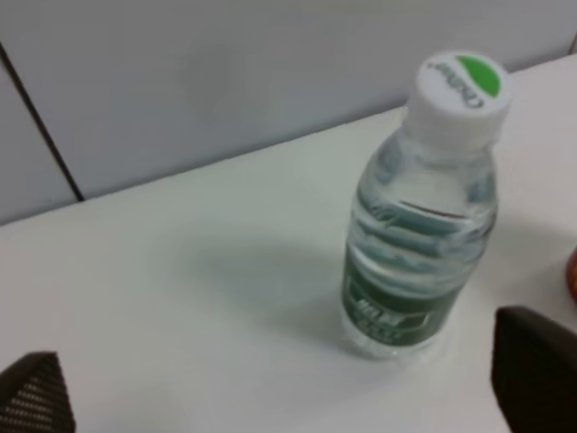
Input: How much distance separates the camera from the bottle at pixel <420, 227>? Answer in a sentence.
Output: The distance from the camera to the bottle at pixel <420, 227> is 7.9 in.
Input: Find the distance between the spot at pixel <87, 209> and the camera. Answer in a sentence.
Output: The range from the camera to the spot at pixel <87, 209> is 13.5 in.
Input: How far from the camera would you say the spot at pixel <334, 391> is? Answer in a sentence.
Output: The distance from the camera to the spot at pixel <334, 391> is 10.5 in.
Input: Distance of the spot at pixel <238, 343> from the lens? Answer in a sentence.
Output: The distance between the camera and the spot at pixel <238, 343> comes out to 11.2 in.
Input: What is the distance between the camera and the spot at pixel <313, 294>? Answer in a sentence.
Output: The spot at pixel <313, 294> sits 11.9 in from the camera.
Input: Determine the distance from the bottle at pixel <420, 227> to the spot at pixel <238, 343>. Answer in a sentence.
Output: The distance of the bottle at pixel <420, 227> from the spot at pixel <238, 343> is about 5.0 in.
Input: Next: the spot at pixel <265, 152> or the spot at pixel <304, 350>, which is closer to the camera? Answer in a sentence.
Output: Between the spot at pixel <265, 152> and the spot at pixel <304, 350>, the one closer to the camera is the spot at pixel <304, 350>.
